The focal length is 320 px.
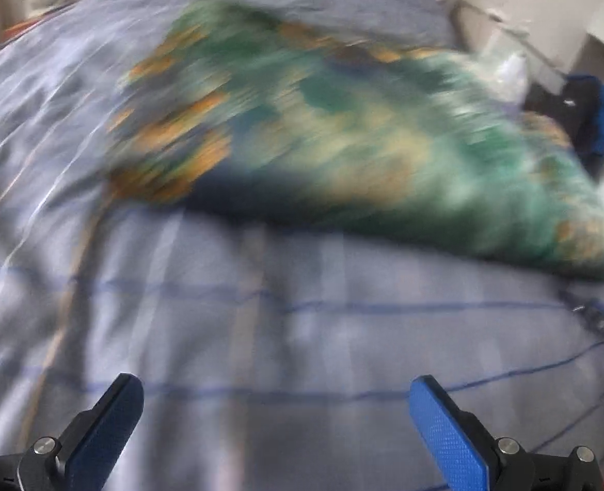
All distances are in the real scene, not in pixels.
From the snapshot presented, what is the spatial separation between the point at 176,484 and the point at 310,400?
0.251 feet

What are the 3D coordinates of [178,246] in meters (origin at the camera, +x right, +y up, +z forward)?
(-0.071, 0.001, 0.173)

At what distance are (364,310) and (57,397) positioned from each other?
17.4 centimetres

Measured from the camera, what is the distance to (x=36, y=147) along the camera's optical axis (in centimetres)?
20.6

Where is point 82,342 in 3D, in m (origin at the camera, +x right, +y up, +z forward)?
(-0.111, -0.046, 0.128)

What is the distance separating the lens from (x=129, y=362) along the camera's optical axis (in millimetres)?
130

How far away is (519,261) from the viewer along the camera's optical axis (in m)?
0.237

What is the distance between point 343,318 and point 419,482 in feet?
0.338

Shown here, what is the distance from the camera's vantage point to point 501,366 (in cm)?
17.7

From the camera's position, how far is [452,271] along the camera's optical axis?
216mm

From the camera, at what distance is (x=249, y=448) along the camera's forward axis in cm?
12.1

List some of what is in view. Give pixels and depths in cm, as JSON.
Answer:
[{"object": "striped bedspread", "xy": [277, 317], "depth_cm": 16.3}]

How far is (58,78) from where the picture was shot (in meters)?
0.294

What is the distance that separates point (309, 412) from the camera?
13.8 centimetres

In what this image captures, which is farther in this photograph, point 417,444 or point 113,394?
point 417,444

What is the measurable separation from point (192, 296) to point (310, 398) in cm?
7.9

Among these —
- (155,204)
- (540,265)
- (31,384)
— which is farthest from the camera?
(540,265)

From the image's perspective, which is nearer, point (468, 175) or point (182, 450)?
point (182, 450)
